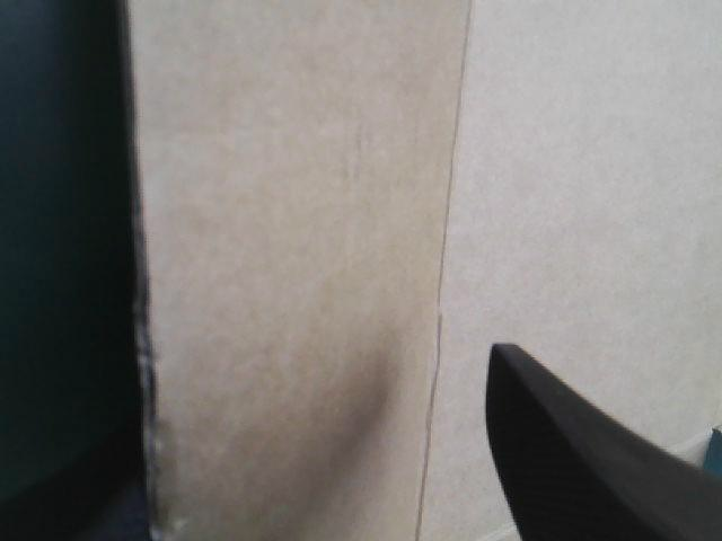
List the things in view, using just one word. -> Surfaces
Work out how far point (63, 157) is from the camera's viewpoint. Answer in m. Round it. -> Around 0.10m
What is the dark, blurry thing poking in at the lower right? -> probably a gripper finger
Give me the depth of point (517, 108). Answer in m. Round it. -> Around 0.15m
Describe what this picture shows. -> A close view of a tan surface and a paler one meeting along a thin line, with a dark area on the left and a dark blurry shape at the lower right.
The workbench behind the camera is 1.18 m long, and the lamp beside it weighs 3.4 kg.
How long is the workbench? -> 1.18 m
